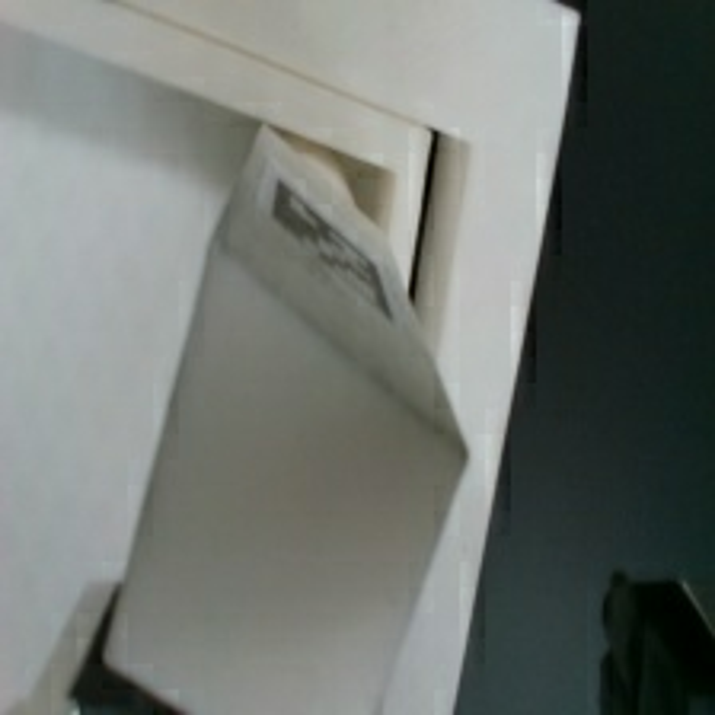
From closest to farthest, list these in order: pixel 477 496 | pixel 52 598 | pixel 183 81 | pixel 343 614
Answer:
1. pixel 343 614
2. pixel 183 81
3. pixel 477 496
4. pixel 52 598

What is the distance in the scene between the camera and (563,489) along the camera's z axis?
6.51 inches

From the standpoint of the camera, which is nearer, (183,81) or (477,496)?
(183,81)

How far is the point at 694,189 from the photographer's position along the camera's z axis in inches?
5.90

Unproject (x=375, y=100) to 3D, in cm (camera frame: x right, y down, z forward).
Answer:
(0.3, -3.1, 11.0)

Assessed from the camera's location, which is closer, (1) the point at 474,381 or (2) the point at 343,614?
(2) the point at 343,614

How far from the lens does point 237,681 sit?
6.1 centimetres

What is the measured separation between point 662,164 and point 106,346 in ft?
0.529

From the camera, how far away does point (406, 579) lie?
0.061 metres

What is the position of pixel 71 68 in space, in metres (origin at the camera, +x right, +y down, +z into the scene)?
(-0.073, -0.040, 0.126)

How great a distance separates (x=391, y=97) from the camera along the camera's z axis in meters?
0.110

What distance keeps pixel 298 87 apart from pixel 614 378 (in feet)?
0.369

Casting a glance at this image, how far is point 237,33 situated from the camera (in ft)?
0.345

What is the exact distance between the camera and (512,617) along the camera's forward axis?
0.568 ft

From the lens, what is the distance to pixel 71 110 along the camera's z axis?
5.05 inches

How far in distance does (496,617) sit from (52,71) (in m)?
0.159

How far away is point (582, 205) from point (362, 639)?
0.116m

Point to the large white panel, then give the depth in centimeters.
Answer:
(97, 288), 13.7 centimeters
